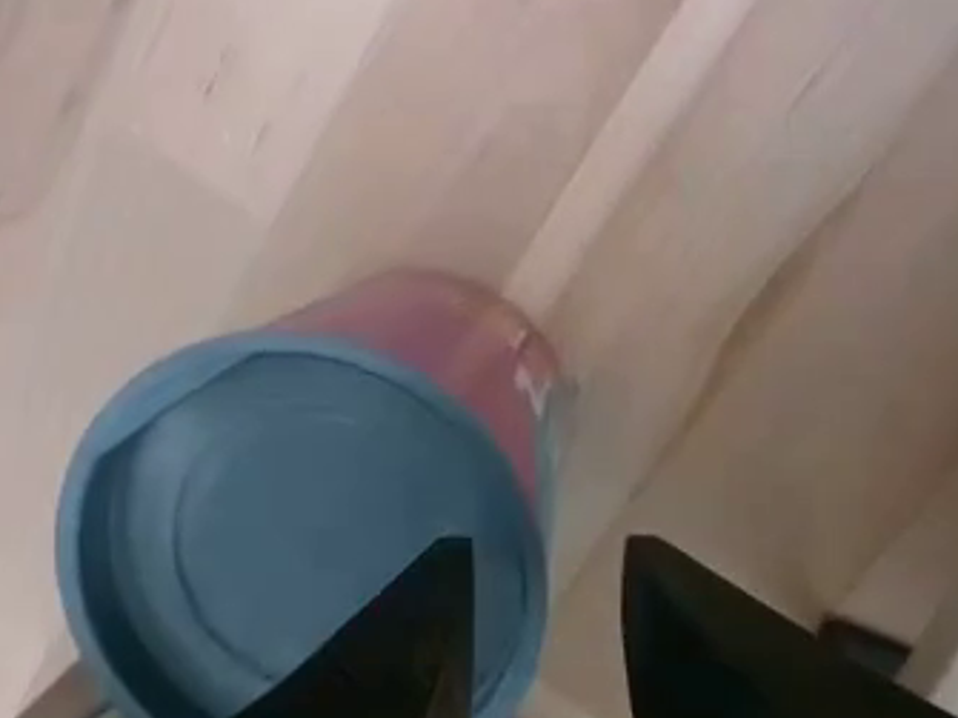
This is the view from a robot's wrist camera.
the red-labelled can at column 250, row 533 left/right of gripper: left
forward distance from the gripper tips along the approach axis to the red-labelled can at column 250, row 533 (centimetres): 0.9
